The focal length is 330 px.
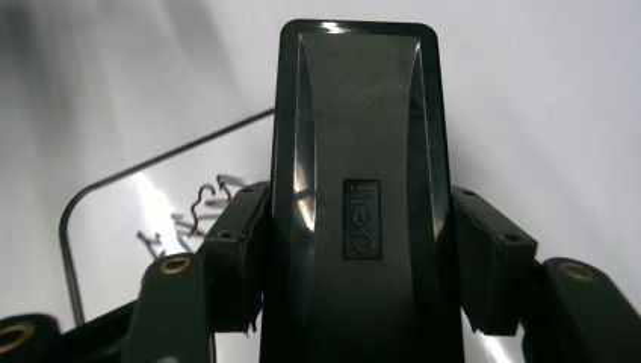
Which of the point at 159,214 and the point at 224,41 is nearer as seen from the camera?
the point at 159,214

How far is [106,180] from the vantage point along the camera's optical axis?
0.16m

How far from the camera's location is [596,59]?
0.573 ft

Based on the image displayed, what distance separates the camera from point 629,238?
0.14 metres

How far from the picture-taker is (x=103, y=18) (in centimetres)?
19.4

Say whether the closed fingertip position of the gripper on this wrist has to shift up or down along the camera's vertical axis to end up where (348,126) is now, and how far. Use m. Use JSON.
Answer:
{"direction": "up", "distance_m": 0.020}

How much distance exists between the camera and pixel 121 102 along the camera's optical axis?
17.3cm

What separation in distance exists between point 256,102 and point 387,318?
0.428 feet

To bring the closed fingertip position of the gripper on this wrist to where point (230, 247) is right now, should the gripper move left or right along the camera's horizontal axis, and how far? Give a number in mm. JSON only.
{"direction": "left", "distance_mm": 26}

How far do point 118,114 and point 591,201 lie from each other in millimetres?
233

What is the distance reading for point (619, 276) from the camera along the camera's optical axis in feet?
0.45

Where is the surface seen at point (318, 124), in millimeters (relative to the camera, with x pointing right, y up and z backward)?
(0, 14, -81)

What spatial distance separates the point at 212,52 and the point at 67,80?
8.0 cm

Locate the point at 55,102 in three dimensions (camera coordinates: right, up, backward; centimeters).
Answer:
(-14.1, 4.2, -17.4)

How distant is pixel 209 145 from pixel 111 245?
0.06 metres

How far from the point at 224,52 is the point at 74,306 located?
0.463 feet

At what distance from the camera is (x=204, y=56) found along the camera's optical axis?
182 millimetres

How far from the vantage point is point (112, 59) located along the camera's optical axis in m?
0.18

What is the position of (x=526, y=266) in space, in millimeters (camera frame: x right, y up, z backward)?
(39, -16, -61)

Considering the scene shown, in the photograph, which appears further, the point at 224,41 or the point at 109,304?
the point at 224,41

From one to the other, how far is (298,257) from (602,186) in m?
0.15

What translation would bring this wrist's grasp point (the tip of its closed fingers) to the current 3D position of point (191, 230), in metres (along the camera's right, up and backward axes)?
(-0.066, -0.015, -0.032)

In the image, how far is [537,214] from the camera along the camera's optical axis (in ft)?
0.48

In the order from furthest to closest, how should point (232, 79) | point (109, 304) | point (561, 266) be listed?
point (232, 79) > point (109, 304) > point (561, 266)

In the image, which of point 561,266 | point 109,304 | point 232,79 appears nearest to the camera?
point 561,266

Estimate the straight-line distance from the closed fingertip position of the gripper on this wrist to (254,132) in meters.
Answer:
0.07

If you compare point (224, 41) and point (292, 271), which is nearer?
point (292, 271)
